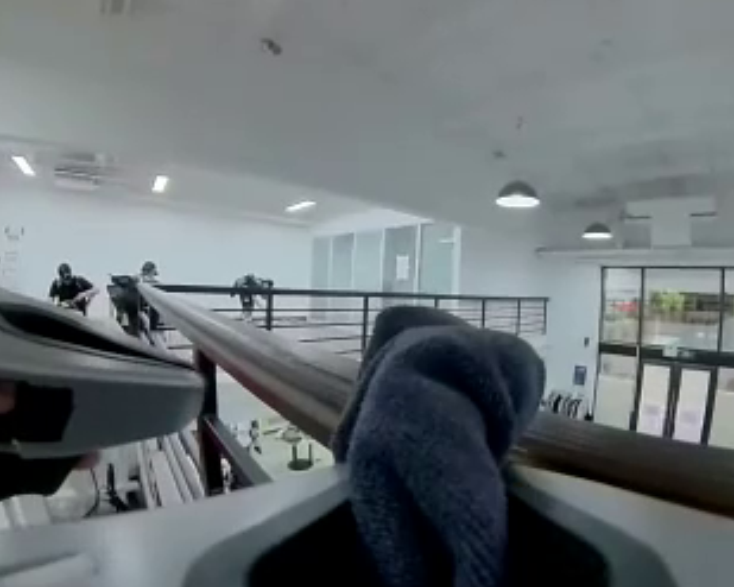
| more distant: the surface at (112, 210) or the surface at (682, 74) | the surface at (112, 210) |
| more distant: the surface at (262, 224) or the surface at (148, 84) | the surface at (262, 224) |
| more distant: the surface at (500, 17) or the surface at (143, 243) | the surface at (143, 243) |
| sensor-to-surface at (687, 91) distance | 8.8 ft |
